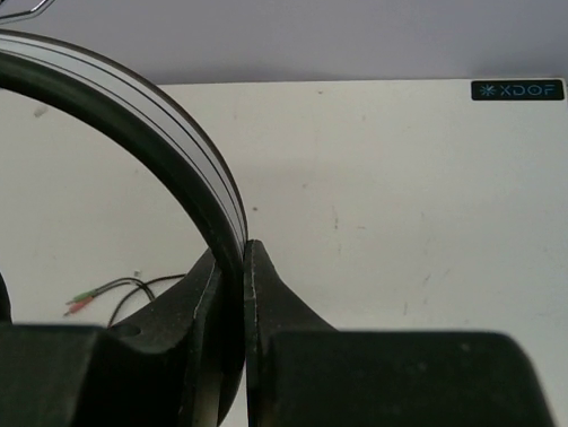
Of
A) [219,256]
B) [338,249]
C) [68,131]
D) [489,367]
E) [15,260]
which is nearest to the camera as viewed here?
[489,367]

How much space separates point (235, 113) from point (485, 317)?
0.441 m

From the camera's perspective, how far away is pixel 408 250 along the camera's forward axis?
1.789 ft

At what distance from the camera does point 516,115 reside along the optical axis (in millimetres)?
590

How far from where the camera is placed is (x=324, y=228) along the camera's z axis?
57.7 cm

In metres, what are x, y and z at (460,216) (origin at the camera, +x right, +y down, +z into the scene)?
(0.214, 0.003, 0.550)

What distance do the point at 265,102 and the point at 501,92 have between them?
1.085 ft

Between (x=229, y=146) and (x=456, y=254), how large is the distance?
345 millimetres

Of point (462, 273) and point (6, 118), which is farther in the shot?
point (6, 118)

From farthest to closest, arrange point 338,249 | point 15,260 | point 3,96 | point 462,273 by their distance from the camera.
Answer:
point 3,96 > point 15,260 > point 338,249 > point 462,273

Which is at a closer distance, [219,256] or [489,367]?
[489,367]

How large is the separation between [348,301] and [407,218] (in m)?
0.127

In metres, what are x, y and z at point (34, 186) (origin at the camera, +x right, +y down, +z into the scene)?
(-0.413, -0.044, 0.703)

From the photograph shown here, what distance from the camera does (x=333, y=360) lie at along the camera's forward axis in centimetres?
3.3

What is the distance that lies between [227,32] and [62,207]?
0.370m

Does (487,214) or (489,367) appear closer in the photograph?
(489,367)

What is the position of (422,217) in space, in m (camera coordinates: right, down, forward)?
(0.171, 0.005, 0.559)

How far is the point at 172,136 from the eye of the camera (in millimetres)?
107

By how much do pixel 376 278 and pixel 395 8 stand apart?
0.329 meters

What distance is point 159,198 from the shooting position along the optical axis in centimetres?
64.5

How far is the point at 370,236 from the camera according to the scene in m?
0.561

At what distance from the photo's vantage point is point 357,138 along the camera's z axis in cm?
62.2

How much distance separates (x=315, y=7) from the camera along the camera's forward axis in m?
0.557
